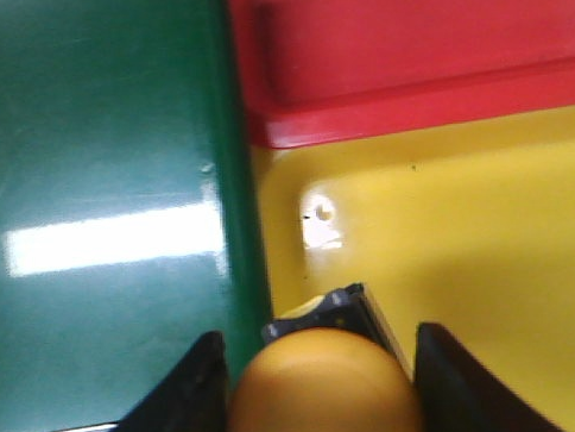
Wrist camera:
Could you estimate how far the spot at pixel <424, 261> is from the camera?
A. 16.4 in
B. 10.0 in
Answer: B
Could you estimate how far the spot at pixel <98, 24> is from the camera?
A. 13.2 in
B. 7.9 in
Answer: B
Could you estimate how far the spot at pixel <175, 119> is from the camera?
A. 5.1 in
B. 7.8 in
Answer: B
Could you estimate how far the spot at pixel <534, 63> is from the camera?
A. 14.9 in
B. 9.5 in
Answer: B
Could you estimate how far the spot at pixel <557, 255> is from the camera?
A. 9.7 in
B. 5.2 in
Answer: A
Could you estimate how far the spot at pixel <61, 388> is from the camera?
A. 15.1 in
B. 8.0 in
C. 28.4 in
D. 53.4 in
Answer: B
